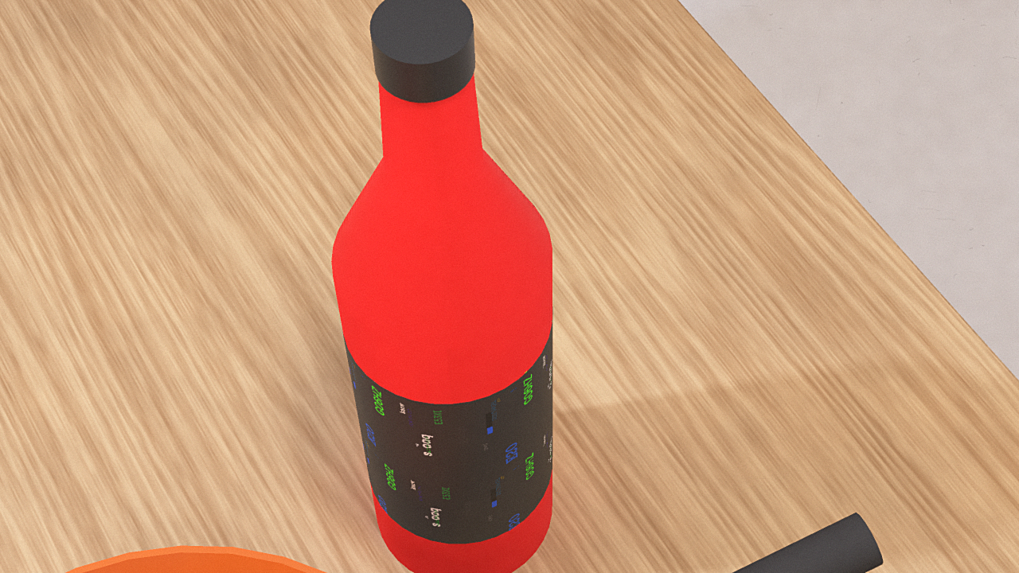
[request] The surface at x=364, y=413 or the surface at x=431, y=141: which one is nearer the camera?
1. the surface at x=364, y=413
2. the surface at x=431, y=141
[reply] 2
[request] Range to the bottle at x=447, y=313?
1. 34.3 centimeters
2. 57.3 centimeters
[reply] 2
[request] The surface at x=437, y=255 vs the surface at x=704, y=547: is the first one farther from the camera?
1. No
2. Yes
[reply] 1
[request] I want the depth gap: how far behind the surface at x=438, y=177 is the surface at x=502, y=478?
1. 23.0 centimeters
2. 12.5 centimeters
[reply] 2
[request] The bottle at x=447, y=313 and the surface at x=505, y=551: distance?
1. 17.7 centimeters
2. 10.8 centimeters
[reply] 1
[request] Given 130 centimeters, is the surface at x=505, y=551 nearer the camera than that?
1. No
2. Yes
[reply] 2
